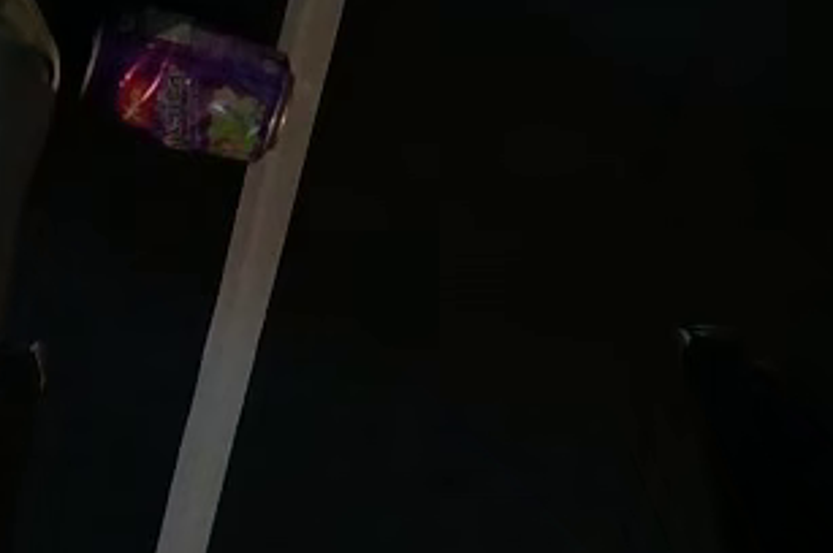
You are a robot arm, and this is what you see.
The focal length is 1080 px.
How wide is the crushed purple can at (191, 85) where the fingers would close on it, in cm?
6.5 cm
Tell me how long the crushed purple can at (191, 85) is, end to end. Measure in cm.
10.5 cm
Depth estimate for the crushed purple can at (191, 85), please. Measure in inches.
21.8 in
